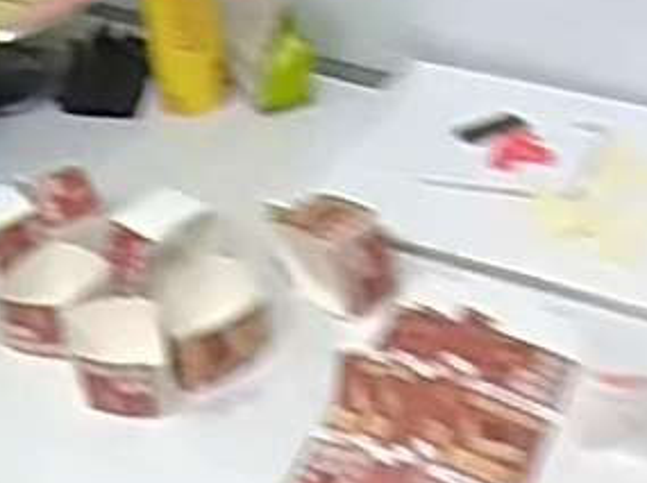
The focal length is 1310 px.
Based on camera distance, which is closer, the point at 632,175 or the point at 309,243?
the point at 309,243

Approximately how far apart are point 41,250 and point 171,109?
1.167 feet

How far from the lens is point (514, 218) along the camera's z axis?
1.277 m

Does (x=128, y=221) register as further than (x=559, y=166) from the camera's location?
No

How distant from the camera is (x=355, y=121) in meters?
1.456

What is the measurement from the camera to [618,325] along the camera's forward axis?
1.130 m

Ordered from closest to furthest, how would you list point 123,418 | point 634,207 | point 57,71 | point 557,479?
point 557,479 < point 123,418 < point 634,207 < point 57,71

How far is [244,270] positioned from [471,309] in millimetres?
221

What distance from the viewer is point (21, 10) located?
4.890ft

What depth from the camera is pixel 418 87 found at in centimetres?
149.2

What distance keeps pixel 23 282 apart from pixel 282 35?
0.457 meters

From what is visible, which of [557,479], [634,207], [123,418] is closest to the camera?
[557,479]

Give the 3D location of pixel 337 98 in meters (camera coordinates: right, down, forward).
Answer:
(0.015, -0.164, 1.504)

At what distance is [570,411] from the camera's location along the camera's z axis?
104.1cm

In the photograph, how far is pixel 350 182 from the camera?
1.358 metres

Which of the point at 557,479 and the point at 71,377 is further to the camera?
the point at 71,377

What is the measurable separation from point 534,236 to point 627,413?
0.267m

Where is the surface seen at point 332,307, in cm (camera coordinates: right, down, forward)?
(0.8, 6.0, 119.7)

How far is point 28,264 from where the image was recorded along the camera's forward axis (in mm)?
1190

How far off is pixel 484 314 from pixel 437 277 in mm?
64

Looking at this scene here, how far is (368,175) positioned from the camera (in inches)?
53.80

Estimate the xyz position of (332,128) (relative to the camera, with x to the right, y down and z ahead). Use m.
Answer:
(0.009, -0.126, 1.455)

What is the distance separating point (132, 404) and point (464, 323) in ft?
0.955
